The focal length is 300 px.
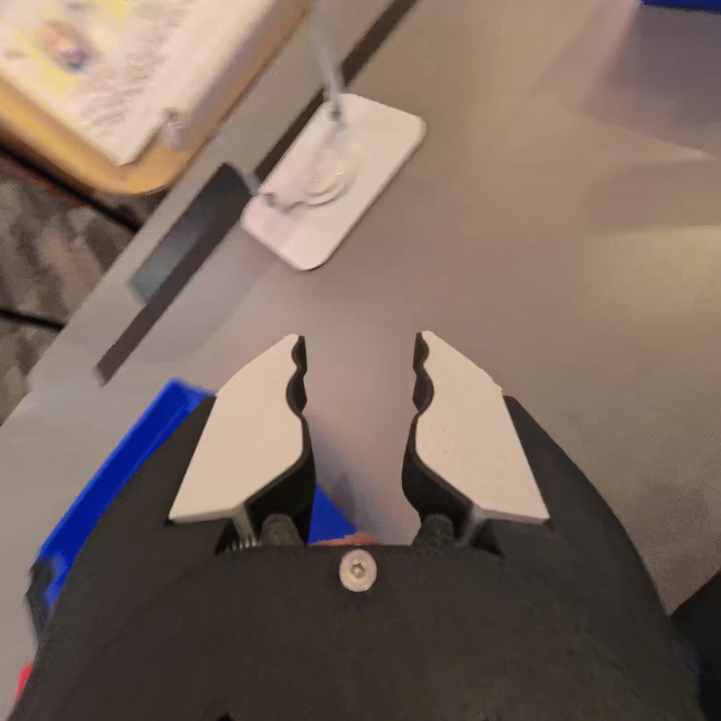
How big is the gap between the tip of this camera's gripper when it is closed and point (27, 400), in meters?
0.70

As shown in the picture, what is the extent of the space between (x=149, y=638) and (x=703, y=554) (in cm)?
30.9

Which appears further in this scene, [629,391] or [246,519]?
[629,391]

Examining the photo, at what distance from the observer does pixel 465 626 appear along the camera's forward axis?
4.3cm

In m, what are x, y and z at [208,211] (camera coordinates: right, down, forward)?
(-0.232, -0.228, 0.463)

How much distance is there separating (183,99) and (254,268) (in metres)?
0.20

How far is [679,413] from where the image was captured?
217 millimetres

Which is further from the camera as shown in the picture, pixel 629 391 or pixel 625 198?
pixel 625 198

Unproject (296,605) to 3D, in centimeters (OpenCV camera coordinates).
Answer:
(-1.0, 3.6, 4.5)

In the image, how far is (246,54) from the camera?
0.22 meters

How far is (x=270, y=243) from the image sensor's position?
1.302 feet

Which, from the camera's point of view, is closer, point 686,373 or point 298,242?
point 686,373

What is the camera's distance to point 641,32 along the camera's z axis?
0.29 m

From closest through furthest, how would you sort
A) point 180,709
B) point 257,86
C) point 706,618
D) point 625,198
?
1. point 180,709
2. point 706,618
3. point 625,198
4. point 257,86

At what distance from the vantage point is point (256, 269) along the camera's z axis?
400mm

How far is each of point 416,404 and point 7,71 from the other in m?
0.34

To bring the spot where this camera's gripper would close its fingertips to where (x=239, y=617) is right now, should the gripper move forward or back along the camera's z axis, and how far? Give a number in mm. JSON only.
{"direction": "back", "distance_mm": 99}

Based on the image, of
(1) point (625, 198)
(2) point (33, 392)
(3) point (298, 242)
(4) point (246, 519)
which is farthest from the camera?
(2) point (33, 392)

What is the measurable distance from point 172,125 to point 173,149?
1.9cm

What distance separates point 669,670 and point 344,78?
579 millimetres

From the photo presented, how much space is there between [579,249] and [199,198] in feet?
1.71

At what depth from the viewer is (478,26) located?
1.171 ft

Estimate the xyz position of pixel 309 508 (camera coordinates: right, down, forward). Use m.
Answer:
(-0.048, 0.137, 0.281)

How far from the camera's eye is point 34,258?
215.3 cm

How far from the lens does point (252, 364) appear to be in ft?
0.34

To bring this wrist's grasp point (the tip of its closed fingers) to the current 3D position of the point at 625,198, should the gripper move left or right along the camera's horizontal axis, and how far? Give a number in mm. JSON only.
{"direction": "right", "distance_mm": 228}

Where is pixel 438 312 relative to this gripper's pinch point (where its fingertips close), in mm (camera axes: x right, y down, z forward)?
(77, -36, 155)
